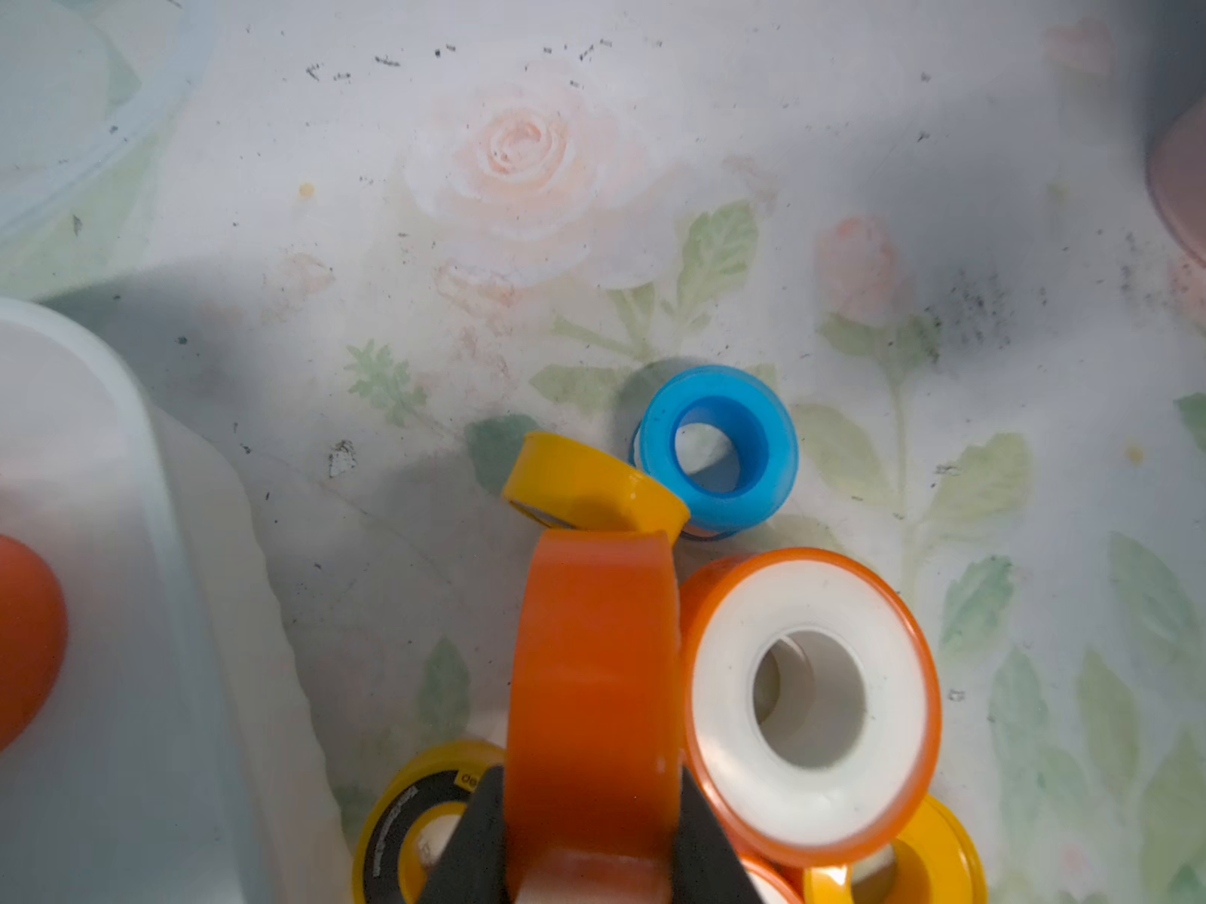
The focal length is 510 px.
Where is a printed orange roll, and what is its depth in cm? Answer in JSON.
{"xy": [592, 751], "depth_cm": 7.0}
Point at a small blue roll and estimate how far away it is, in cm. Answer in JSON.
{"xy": [717, 397], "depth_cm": 17.4}
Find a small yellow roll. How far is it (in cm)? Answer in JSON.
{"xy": [572, 484], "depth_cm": 13.9}
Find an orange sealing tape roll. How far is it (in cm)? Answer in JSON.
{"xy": [813, 698], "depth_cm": 14.6}
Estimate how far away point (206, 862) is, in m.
0.15
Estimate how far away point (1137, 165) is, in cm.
23.3
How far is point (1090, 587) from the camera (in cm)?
19.2
